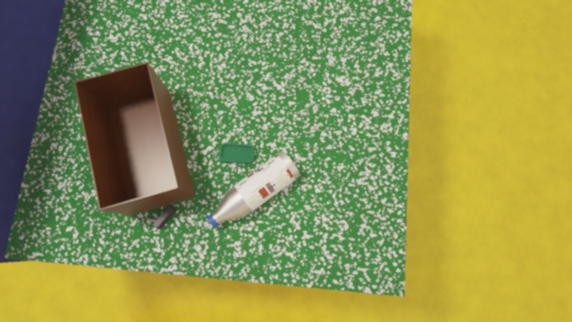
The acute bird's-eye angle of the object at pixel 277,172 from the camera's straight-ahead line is 53°.
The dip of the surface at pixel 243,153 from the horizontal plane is 0°.
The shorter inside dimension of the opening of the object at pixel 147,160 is 148 mm.
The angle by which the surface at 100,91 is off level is 90°.
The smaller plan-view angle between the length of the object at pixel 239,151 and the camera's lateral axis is 4°.
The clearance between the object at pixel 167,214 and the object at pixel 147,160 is 8 mm.
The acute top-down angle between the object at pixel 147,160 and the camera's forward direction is 16°.
